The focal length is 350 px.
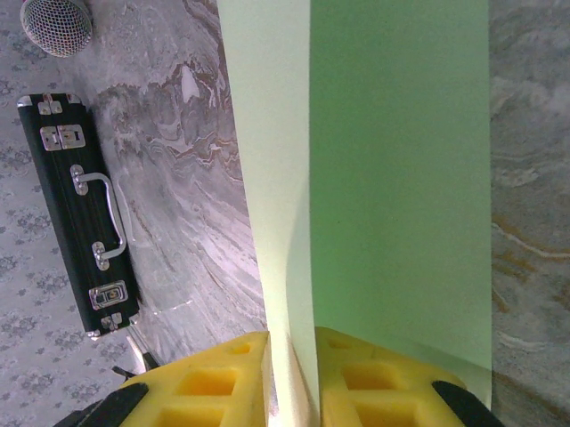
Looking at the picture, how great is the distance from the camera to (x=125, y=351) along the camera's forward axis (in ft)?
2.31

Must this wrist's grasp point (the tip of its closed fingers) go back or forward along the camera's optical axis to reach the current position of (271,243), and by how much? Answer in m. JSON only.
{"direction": "forward", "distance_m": 0.054}

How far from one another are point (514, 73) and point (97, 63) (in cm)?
37.1

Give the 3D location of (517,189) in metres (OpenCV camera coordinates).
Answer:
(0.045, -0.005, 0.067)

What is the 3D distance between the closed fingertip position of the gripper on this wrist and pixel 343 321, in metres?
0.03

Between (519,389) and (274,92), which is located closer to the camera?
(519,389)

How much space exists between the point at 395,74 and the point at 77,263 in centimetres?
43.7

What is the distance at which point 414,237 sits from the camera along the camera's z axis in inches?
3.48

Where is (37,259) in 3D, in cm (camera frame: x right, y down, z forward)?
(-43.7, 8.0, 60.6)

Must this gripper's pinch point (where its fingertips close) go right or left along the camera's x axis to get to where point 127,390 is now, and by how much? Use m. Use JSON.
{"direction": "left", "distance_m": 0.029}

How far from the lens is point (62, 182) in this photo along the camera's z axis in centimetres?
39.8

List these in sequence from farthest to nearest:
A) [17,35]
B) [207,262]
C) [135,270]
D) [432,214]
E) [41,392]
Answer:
[41,392], [17,35], [135,270], [207,262], [432,214]

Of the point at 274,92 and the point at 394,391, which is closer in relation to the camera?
the point at 394,391

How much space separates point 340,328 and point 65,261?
406mm

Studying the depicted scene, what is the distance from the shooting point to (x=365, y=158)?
0.10 m

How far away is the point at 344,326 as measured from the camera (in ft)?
0.39

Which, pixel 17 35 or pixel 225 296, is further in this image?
pixel 17 35

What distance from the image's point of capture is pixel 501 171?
0.225 feet

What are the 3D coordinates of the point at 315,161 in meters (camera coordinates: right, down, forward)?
(0.009, -0.017, 0.112)

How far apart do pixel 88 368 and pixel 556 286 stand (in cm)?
79.8

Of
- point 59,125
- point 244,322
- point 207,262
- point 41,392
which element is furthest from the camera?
point 41,392

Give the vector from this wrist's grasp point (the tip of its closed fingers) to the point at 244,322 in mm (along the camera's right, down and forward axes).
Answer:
(-24, 25, 101)

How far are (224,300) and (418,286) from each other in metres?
0.14

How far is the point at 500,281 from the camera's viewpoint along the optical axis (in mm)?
74

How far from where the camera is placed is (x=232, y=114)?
14.8cm

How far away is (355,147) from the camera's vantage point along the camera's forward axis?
0.10m
